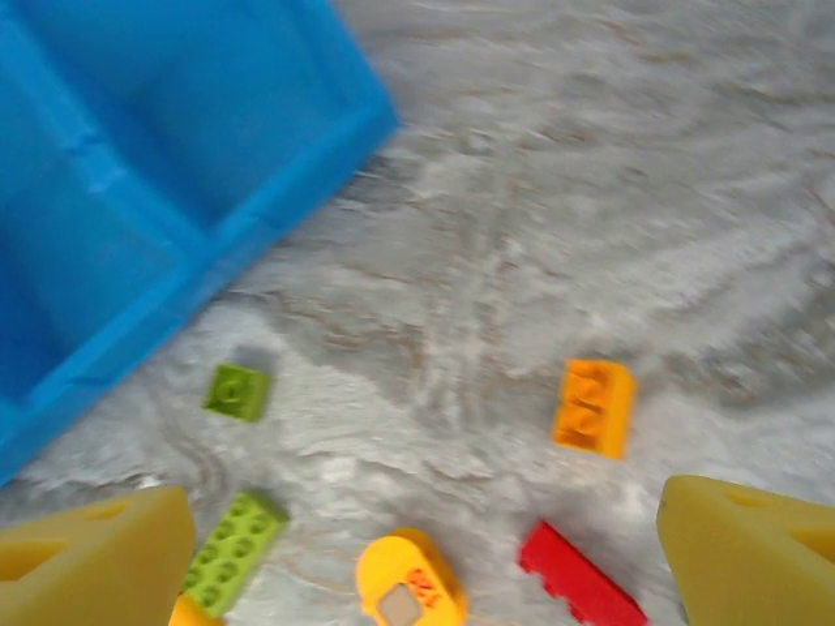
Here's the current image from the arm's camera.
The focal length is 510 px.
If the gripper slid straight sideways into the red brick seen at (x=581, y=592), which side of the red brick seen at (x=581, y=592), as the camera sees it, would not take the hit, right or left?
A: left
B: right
B
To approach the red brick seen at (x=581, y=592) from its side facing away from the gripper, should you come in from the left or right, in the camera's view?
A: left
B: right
B
